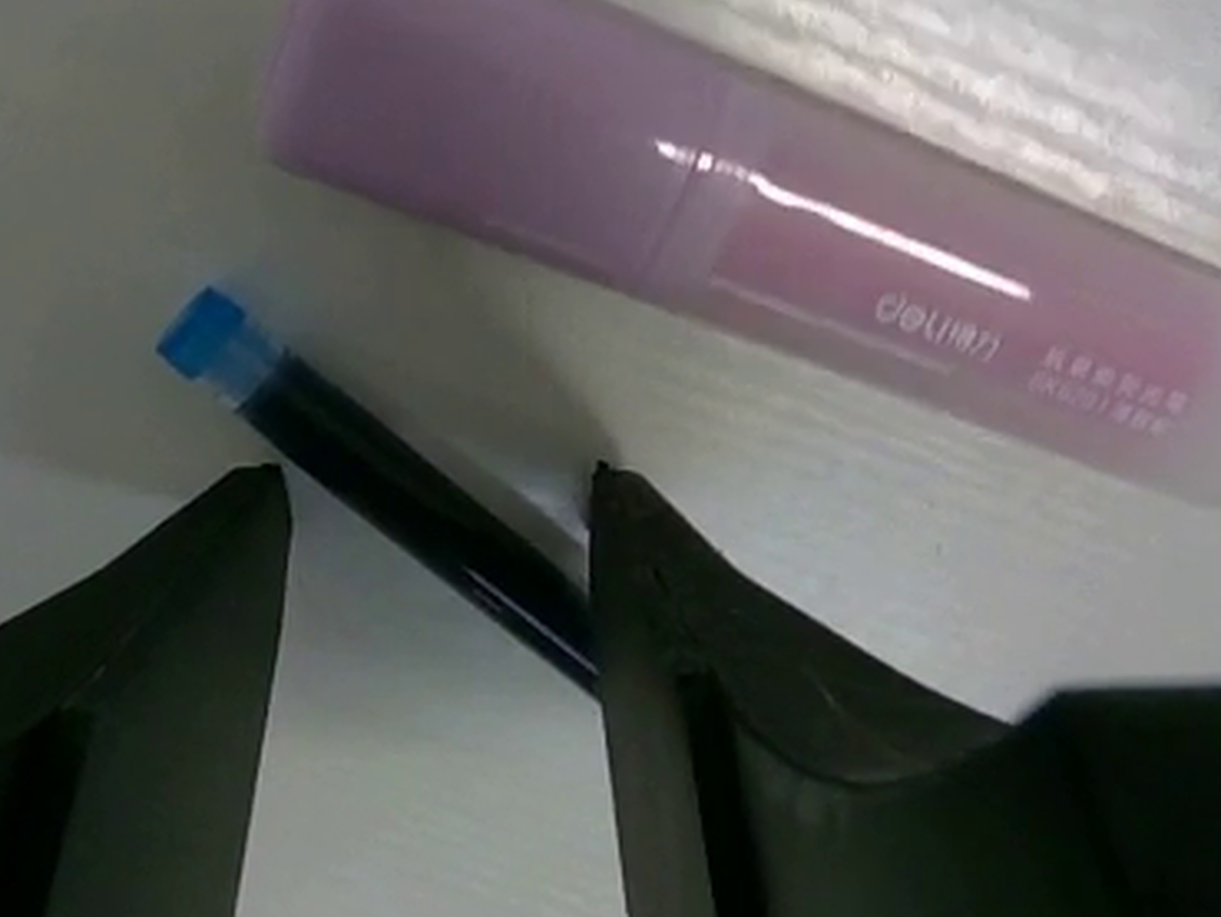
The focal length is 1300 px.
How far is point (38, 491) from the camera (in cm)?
14.7
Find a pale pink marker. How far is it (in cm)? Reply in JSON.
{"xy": [461, 91], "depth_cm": 11.5}
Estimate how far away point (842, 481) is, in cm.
14.7
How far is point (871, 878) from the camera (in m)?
0.048
